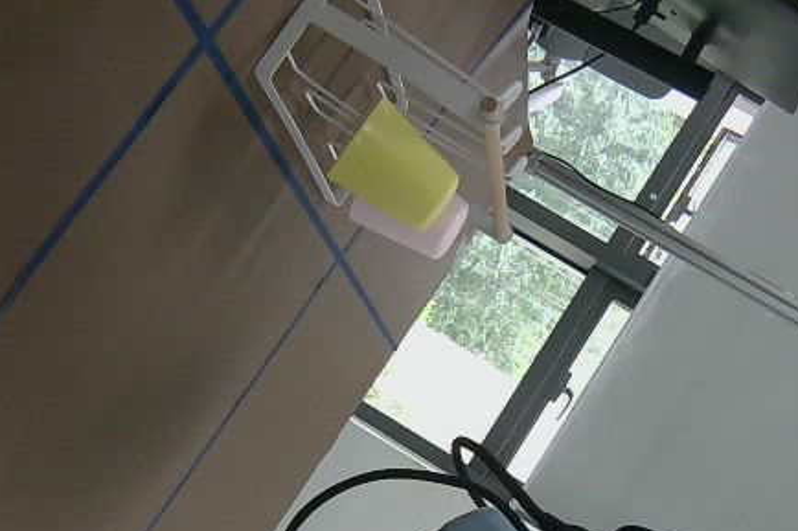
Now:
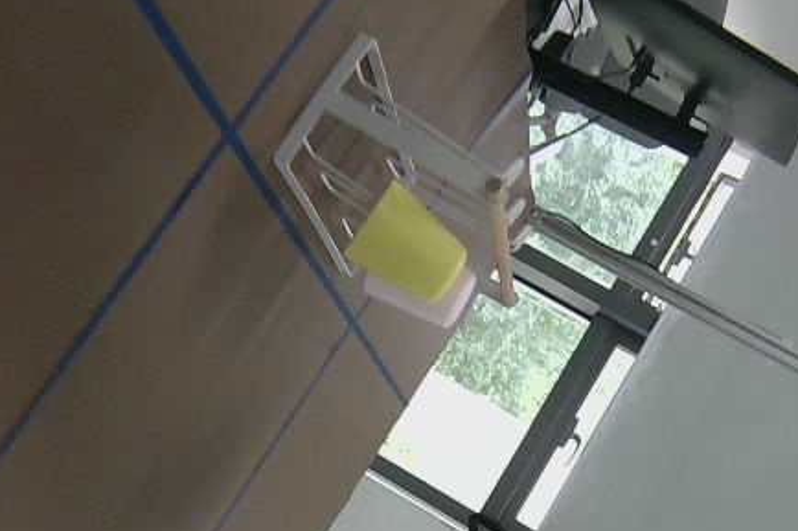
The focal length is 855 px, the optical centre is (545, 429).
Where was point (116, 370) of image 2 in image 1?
[84, 289]
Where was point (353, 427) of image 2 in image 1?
[339, 367]
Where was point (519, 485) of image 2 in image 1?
[509, 439]
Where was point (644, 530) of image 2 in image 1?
[633, 486]
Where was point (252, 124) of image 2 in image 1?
[231, 31]
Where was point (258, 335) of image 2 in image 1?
[238, 262]
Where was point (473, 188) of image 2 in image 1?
[467, 109]
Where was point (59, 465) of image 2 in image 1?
[24, 388]
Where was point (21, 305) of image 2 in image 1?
out of view
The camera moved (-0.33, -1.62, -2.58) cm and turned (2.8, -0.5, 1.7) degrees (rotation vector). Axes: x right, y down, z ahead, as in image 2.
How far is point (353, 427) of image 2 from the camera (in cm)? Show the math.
Match in image 1: (339, 367)
Lens distortion: small
With the camera's turn undone = (339, 367) rotated by (-2.8, 0.5, -1.7) degrees = (346, 415)
Parallax in y = 415 − 427 = -12 px
Pixels from centre = 415 − 429 = -14 px
Depth = (focal length × move down − pixels from centre × move ahead) ÷ parallax = (855 × (-1.62) − (-14) × (-2.58)) ÷ (-12) = (-1385.1 − 36.12) ÷ (-12) = -1421.22 ÷ (-12) = 118.4 cm
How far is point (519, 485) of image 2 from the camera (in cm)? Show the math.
Match in image 1: (509, 439)
Lens distortion: small
With the camera's turn undone = (509, 439) rotated by (-2.8, 0.5, -1.7) degrees = (517, 482)
Parallax in y = 482 − 485 = -3 px, too small to triangulate
Estimated depth ≈ 277.2 cm
